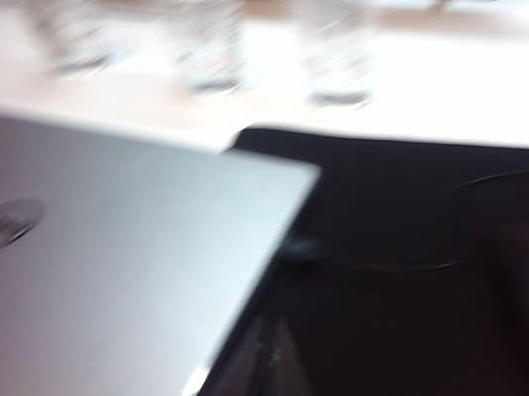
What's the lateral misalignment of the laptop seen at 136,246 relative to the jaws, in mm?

94 mm to the left to line up with the laptop seen at 136,246.

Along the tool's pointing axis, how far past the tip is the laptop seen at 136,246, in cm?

About 12.7 cm, forward only.

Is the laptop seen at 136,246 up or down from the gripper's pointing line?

In the gripper's frame, pointing straight at the laptop seen at 136,246 requires the gripper to move down.

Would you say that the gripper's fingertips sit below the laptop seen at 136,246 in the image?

Yes.

